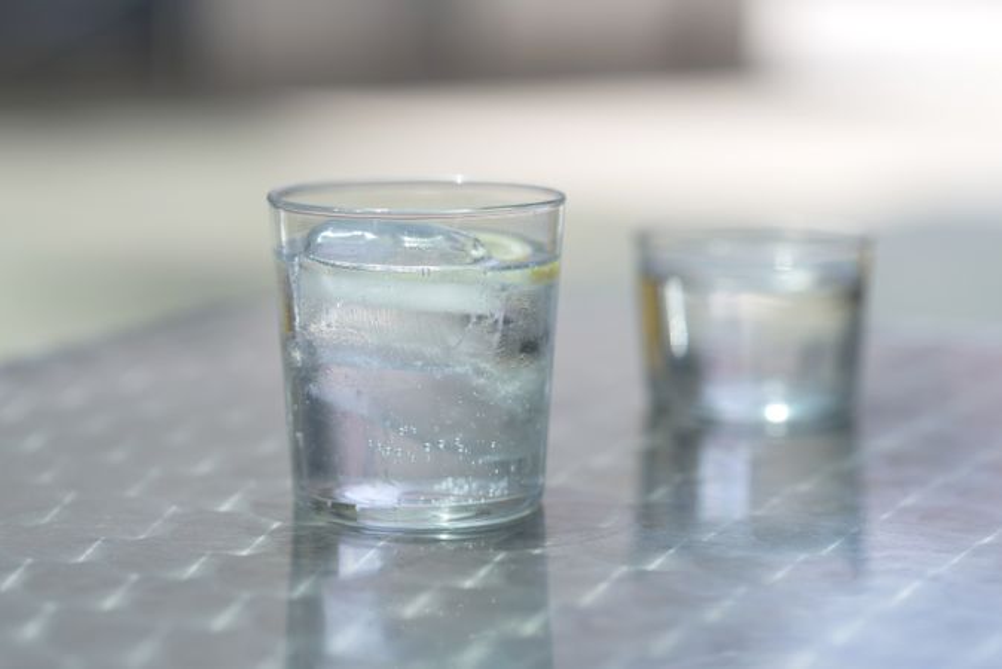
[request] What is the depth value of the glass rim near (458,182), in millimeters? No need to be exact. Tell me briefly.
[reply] 775 mm or so.
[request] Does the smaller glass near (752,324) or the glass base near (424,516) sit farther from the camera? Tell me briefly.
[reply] The smaller glass lies farther out.
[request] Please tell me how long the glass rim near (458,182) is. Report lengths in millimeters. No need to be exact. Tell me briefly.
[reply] 86 mm or so.
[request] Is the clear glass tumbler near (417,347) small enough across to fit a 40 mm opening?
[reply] No
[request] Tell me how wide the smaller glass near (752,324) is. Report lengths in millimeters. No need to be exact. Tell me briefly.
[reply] Just about 75 mm.
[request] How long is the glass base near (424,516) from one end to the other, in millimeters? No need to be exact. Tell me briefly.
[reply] I'd say 63 mm.
